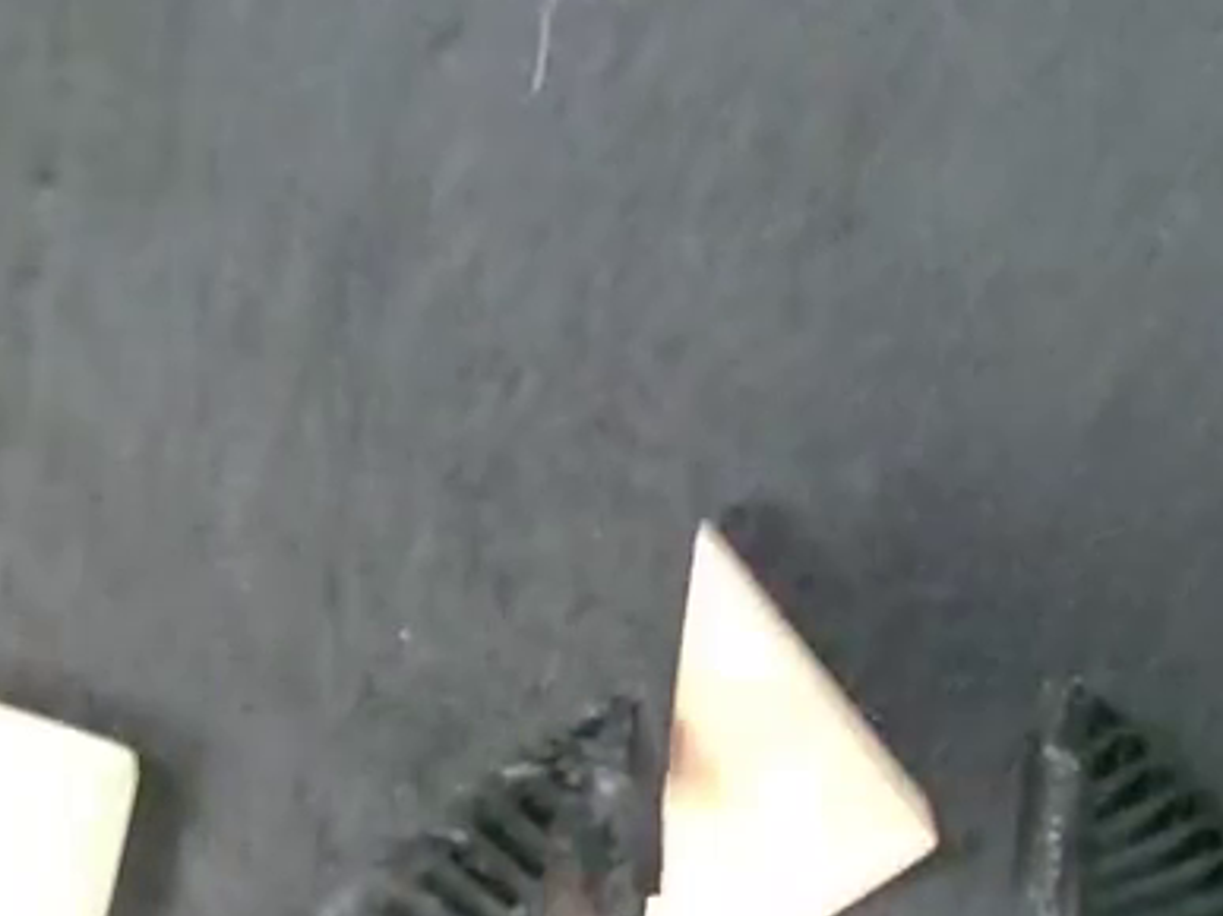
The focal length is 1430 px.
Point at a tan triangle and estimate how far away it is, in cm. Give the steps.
Pixel: (794, 813)
Edges: (668, 782), (932, 817)
Apparent span = √((932 - 668)² + (817 - 782)²) = 266 px
True span ≈ 2.3 cm
Depth = focal length · true span / apparent span = 1430 · 2.3 / 266 = 12.4 cm
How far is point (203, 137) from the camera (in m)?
0.116
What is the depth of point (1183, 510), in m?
0.125
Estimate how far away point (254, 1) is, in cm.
11.3
